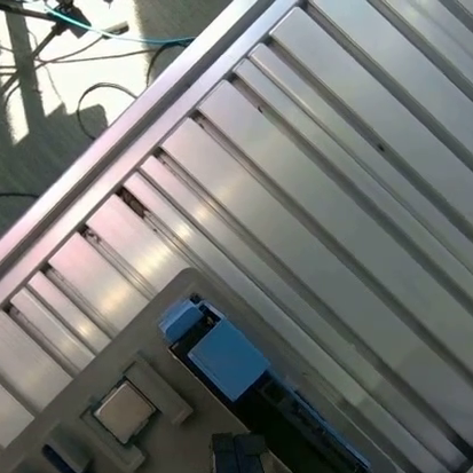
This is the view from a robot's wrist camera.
**Question:** how wide would u say the square silver processor chip @ <125, 411> is
**Answer:** 3.2 cm

**Question:** Where along the depth axis is the square silver processor chip @ <125, 411>, counting from the camera?
**Answer:** 31.4 cm

